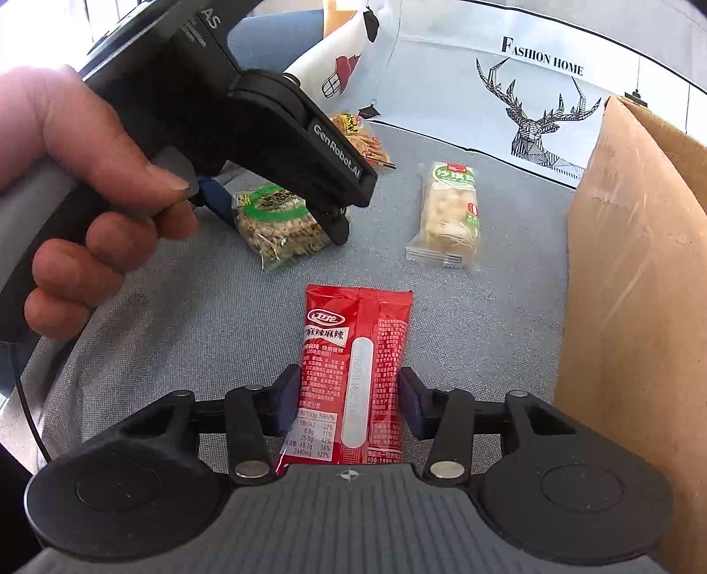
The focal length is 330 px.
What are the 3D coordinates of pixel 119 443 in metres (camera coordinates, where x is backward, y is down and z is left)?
(-0.055, 0.033, 0.052)

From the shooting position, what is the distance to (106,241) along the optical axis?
91mm

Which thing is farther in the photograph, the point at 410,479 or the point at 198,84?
the point at 198,84

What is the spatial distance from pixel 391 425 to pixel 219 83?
0.15 meters

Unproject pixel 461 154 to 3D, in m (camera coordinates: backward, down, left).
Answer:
(-0.325, -0.156, -0.122)

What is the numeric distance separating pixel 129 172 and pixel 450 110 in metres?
0.44

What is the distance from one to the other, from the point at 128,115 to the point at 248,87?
0.152 ft

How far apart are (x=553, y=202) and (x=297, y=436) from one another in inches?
12.19

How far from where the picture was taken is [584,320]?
0.485ft

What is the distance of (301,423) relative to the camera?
12.7cm

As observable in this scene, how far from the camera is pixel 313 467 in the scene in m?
0.06

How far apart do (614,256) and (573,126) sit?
35.6 cm

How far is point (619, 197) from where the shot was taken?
0.13 meters

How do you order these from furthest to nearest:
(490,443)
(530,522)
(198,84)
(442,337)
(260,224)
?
(260,224) > (442,337) > (490,443) > (198,84) > (530,522)

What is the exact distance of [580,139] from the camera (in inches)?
13.34

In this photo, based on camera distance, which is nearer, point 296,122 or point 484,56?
point 296,122

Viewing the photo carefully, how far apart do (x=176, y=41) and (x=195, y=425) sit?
0.12 metres

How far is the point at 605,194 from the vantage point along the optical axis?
0.16 meters

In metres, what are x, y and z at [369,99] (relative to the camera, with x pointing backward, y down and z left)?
(-0.433, -0.297, -0.029)

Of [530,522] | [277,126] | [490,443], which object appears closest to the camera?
[530,522]

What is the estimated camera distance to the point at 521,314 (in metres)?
0.20

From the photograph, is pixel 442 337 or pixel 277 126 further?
pixel 442 337

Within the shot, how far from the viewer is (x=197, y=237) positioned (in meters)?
0.23
